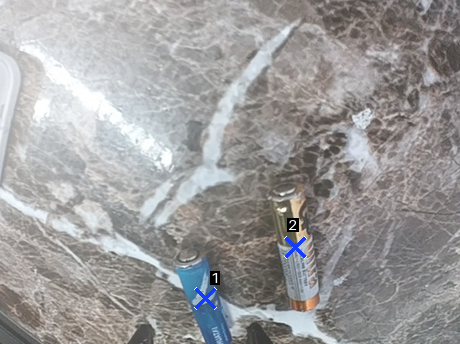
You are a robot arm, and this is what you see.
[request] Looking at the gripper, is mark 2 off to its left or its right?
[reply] Right
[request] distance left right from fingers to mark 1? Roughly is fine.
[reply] Right by 2 mm
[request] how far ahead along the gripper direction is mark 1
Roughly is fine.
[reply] 8 mm
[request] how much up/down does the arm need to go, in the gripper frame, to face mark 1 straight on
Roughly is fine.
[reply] Up by 11 mm
